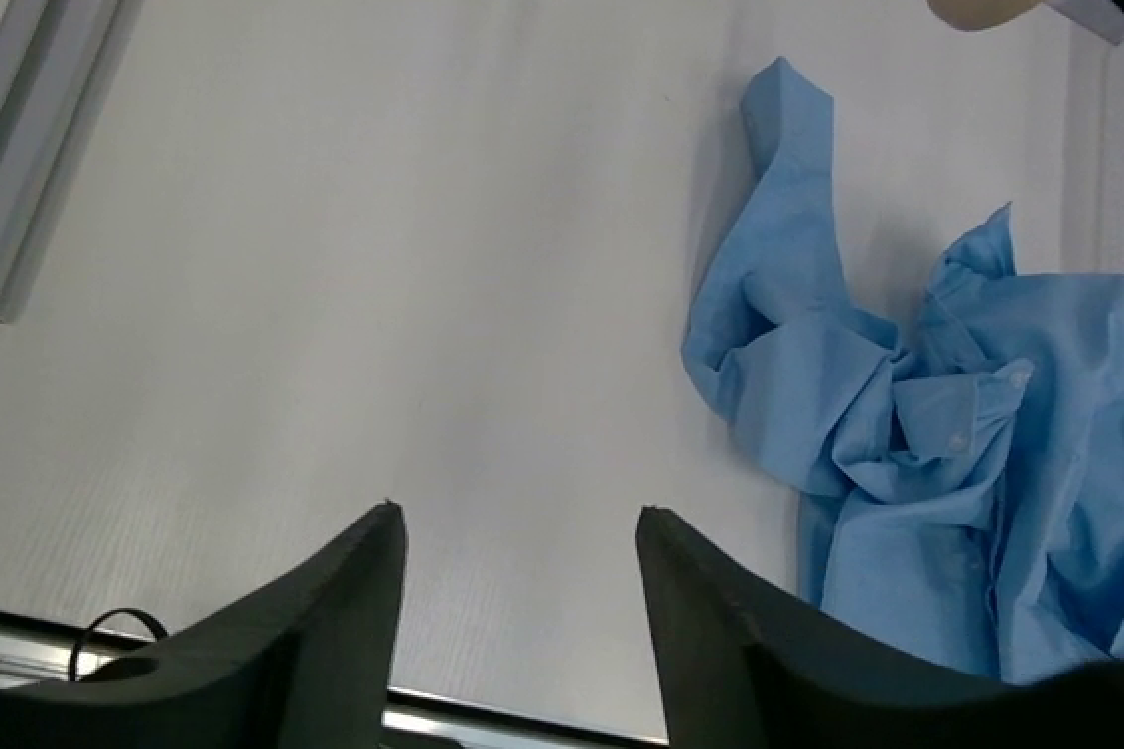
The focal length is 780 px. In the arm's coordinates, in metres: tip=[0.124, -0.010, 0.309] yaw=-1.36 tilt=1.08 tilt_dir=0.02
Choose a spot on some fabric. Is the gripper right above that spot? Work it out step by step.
Fabric: pixel (976, 467)
Spot straight below the gripper: (349, 551)
Offset right in the image ≈ 0.355 m
Offset up in the image ≈ 0.054 m
Image right, in the arm's axes = (cos(yaw), sin(yaw)) = (cos(-1.36), sin(-1.36)) = (0.209, -0.978)
Image up, in the arm's axes = (-sin(yaw), cos(yaw)) = (0.978, 0.209)
Move = offset right × image right + offset up × image up = 0.355 × (0.209, -0.978) + 0.054 × (0.978, 0.209) = (0.127, -0.336) m
Target = tip + move = (0.124, -0.010) + (0.127, -0.336) = (0.251, -0.346) m
Distance to move = √(0.127² + (-0.336)²) = 0.359 m
Lined up (within 0.02 m)? 0.359 ≥ 0.02, so no
